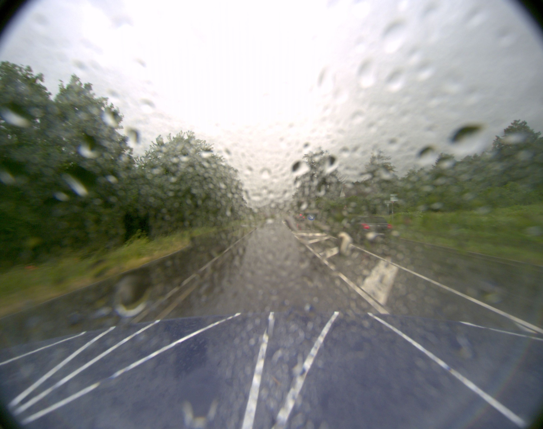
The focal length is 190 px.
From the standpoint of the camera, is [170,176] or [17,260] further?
[170,176]

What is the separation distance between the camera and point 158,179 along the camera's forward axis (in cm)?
1949

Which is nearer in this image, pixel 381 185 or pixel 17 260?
pixel 17 260

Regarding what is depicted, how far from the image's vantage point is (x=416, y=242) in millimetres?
10303

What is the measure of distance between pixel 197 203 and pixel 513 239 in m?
25.5

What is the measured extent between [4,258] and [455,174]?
288ft

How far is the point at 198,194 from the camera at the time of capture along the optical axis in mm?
23463

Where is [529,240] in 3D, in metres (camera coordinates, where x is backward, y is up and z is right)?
(-8.85, -1.09, 11.91)

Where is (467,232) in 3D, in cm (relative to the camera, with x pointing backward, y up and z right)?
(-1220, -102, 1246)

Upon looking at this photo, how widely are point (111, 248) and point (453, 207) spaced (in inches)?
1994

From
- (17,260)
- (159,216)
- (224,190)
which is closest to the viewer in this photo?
(17,260)

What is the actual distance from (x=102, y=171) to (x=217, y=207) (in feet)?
55.9

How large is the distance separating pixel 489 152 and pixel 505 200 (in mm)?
24503

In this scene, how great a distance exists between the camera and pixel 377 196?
41309 millimetres

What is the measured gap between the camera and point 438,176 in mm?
69234

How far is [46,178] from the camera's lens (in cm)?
929

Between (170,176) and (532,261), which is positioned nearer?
(532,261)

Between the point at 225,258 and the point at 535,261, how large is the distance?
10.3 metres

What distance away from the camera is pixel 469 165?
70.4 m

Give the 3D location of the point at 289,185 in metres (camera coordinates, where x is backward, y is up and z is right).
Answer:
(-14.25, 2.32, 1.25)

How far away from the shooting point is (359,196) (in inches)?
1836

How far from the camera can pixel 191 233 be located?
52.3ft

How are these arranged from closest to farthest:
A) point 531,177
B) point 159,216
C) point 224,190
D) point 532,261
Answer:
point 532,261
point 159,216
point 224,190
point 531,177
